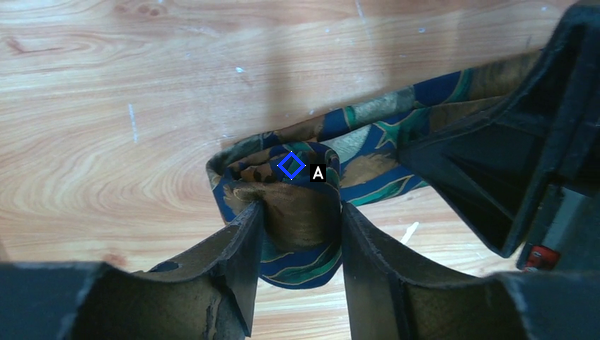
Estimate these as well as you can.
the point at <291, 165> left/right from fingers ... 6 mm left
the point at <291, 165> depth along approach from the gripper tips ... 23 mm
